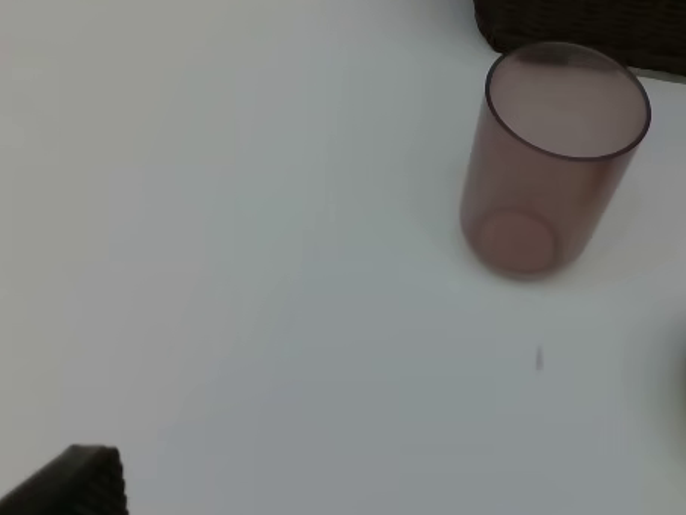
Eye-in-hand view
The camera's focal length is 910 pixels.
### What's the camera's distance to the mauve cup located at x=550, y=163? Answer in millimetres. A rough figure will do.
351

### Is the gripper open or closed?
It can't be told for sure, because only a dark shape at the bottom left that may be one finger is clearly in view.

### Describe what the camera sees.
A see-through, brownish-pink cup stands upright on a plain white surface. A dark textured object is partly visible at the top right, and a dark shape sticks in at the bottom left corner. Most of the surface is bare, apart from a small grey mark and a blurry dark patch at the right edge.

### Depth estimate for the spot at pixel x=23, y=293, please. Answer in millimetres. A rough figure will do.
415

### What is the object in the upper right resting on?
A white surface

